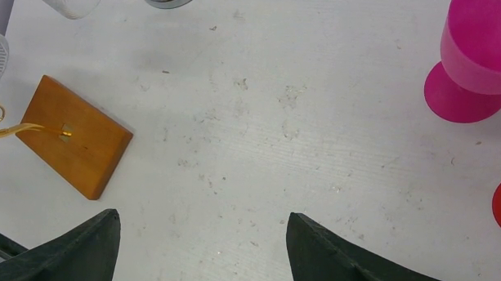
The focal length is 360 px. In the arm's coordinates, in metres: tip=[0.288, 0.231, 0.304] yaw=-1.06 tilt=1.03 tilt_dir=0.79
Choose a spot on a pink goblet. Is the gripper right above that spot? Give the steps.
Pink goblet: at (498, 46)
Spot straight below the gripper: (314, 209)
Gap right in the picture ≈ 0.144 m
Gap up in the picture ≈ 0.106 m
Picture right, in the arm's axes = (cos(yaw), sin(yaw)) = (cos(-1.06), sin(-1.06)) = (0.489, -0.872)
Picture up, in the arm's axes = (-sin(yaw), cos(yaw)) = (0.872, 0.489)
Move = gap right × picture right + gap up × picture up = 0.144 × (0.489, -0.872) + 0.106 × (0.872, 0.489) = (0.163, -0.074) m
Goal = tip + move = (0.288, 0.231) + (0.163, -0.074) = (0.451, 0.157) m
Length of the move = √(0.163² + (-0.074)²) = 0.179 m
Lined up (within 0.02 m)? 0.179 ≥ 0.02, so no
